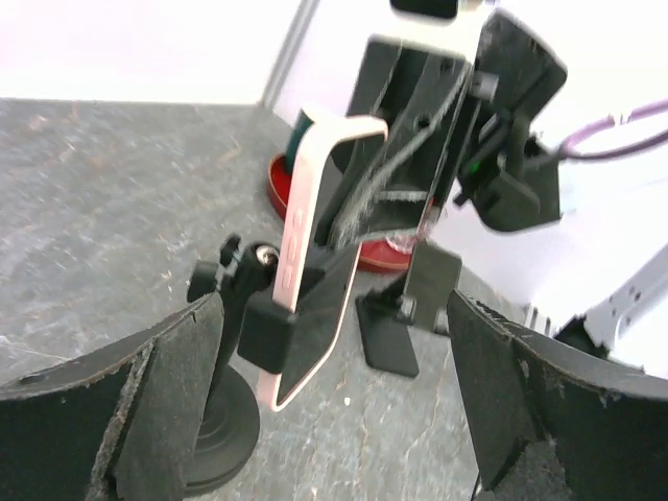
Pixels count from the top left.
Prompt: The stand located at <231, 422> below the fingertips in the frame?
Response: yes

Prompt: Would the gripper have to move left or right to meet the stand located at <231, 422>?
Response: left

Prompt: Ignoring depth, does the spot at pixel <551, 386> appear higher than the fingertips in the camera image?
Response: no

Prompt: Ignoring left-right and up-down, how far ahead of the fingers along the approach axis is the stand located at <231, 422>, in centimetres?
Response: 2.1 centimetres

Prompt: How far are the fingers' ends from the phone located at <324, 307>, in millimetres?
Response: 70 millimetres

